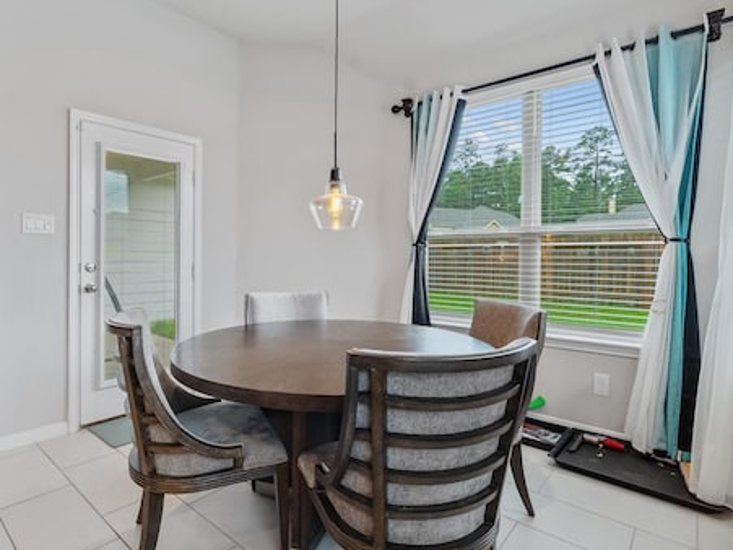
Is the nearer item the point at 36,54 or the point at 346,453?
the point at 346,453

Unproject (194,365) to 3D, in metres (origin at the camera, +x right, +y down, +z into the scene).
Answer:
(-0.63, 0.32, 1.56)

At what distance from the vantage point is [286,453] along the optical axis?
5.31 feet

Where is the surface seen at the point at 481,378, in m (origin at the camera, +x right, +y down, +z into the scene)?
(0.29, 0.26, 1.14)

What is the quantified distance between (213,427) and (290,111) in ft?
9.25

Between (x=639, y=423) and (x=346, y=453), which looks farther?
(x=639, y=423)

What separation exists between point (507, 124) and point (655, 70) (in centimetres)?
94

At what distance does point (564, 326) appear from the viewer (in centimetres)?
312

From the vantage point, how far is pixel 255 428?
5.52 ft

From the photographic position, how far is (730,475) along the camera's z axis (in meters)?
2.08

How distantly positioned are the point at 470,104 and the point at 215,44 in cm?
211

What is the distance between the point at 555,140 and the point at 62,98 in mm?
3245

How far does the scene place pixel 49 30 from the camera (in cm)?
247

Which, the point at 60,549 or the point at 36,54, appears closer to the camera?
the point at 60,549

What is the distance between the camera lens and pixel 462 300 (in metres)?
3.64

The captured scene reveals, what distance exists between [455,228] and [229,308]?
198 centimetres

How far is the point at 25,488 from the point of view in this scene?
6.73 feet

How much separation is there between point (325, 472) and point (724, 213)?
2216 mm

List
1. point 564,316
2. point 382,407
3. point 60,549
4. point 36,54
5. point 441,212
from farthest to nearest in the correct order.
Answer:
point 441,212 > point 564,316 > point 36,54 > point 60,549 > point 382,407

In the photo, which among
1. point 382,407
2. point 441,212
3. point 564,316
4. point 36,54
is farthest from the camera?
point 441,212

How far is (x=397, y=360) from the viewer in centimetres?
105

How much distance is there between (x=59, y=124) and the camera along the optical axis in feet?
8.30

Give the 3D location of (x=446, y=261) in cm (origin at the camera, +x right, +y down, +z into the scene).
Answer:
(65, -12, 371)
